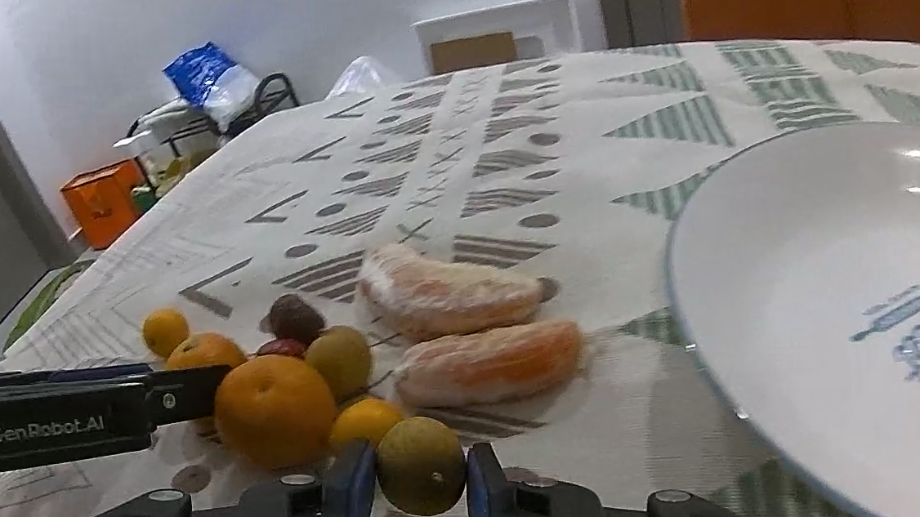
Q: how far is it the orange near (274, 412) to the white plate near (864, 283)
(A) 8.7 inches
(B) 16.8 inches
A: A
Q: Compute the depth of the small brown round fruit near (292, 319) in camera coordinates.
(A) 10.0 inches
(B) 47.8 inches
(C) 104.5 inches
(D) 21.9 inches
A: A
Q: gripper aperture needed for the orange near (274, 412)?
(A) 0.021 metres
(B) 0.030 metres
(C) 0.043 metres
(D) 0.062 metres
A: C
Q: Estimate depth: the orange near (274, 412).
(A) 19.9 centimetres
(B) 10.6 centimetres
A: A
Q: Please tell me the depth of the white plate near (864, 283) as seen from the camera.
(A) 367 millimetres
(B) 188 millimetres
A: B
